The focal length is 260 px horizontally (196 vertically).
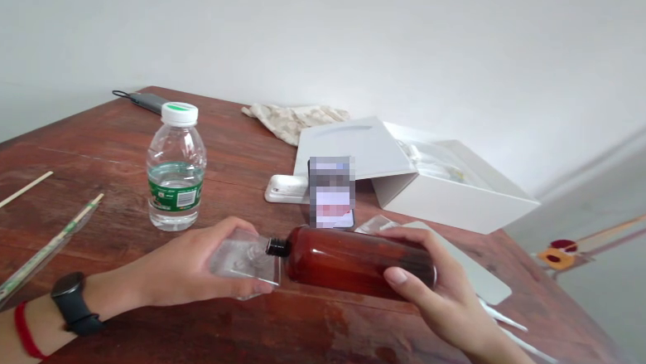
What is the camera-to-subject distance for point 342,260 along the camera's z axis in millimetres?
239

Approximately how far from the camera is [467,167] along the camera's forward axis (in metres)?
0.68

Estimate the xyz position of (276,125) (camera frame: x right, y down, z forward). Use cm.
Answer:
(-13.1, -21.1, 70.7)

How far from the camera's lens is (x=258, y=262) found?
272 mm

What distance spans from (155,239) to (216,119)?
50.7 centimetres

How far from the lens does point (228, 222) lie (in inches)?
10.60

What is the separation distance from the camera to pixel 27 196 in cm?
27.1

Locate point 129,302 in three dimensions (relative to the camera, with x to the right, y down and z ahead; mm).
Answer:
(-161, 136, 194)

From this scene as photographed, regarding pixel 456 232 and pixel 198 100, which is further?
pixel 198 100

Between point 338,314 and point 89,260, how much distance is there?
0.30 m

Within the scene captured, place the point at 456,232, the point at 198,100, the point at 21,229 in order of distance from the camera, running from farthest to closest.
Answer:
1. the point at 198,100
2. the point at 456,232
3. the point at 21,229

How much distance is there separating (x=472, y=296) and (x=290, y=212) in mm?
261

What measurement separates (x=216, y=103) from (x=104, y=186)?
0.57m

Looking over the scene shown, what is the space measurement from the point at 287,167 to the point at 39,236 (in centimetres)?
42.6

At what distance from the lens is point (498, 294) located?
0.42 meters

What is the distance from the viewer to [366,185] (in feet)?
2.01

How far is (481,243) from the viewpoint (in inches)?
21.92

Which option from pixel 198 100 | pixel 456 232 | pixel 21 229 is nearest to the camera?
pixel 21 229

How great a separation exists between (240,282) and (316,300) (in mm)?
132

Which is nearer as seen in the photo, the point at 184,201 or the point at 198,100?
the point at 184,201

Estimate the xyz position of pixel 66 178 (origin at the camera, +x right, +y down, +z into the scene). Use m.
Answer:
(-0.389, -0.005, 0.319)

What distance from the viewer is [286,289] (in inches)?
12.61
